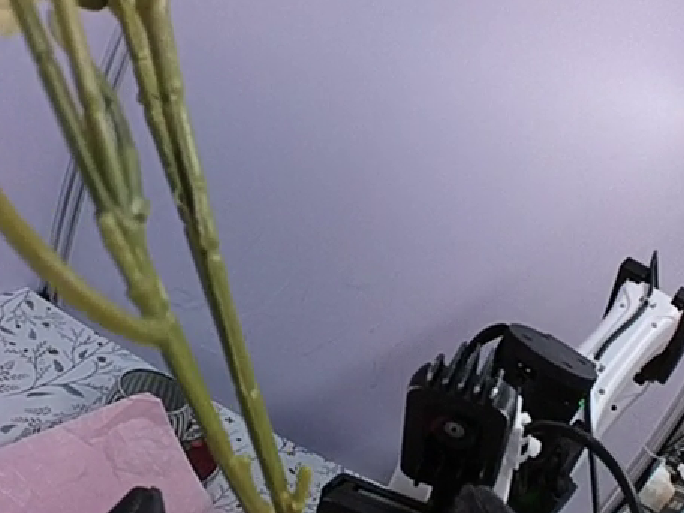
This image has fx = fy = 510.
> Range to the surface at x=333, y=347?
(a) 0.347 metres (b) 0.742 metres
(b) 0.742 metres
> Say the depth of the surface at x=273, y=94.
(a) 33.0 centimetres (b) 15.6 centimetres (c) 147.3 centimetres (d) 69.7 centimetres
(d) 69.7 centimetres
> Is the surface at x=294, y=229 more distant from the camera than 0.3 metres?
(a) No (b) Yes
(b) Yes
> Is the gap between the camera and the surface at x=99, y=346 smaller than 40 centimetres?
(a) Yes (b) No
(b) No
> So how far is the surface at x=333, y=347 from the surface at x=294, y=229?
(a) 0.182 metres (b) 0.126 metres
(a) 0.182 metres
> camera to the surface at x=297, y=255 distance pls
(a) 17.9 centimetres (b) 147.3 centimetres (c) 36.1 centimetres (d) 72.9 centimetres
(d) 72.9 centimetres
